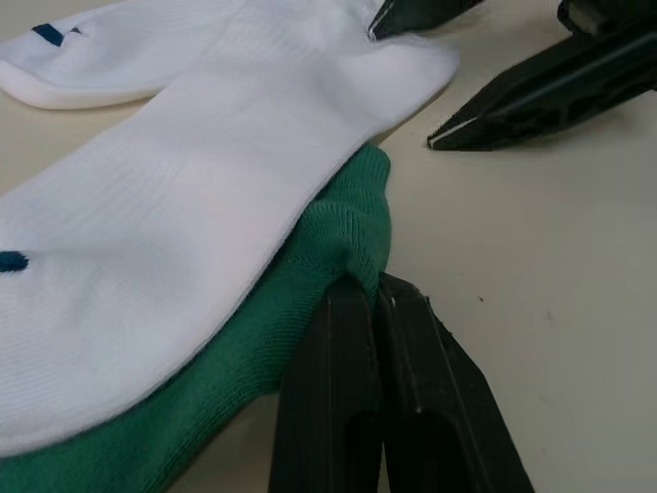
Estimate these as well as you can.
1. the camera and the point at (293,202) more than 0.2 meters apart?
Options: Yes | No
No
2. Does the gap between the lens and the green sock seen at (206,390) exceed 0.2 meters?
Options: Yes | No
No
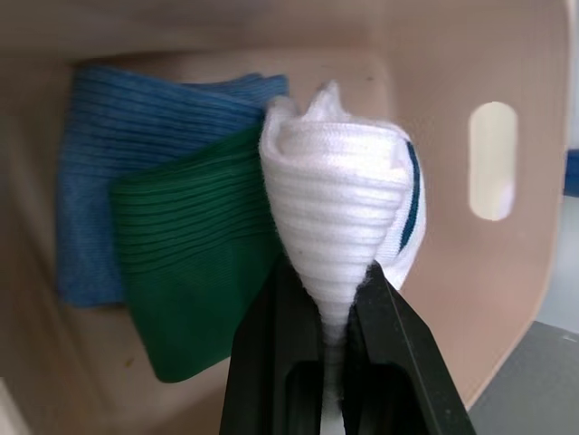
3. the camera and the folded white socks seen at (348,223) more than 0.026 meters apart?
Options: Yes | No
Yes
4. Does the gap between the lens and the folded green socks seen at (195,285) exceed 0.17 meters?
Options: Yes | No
No
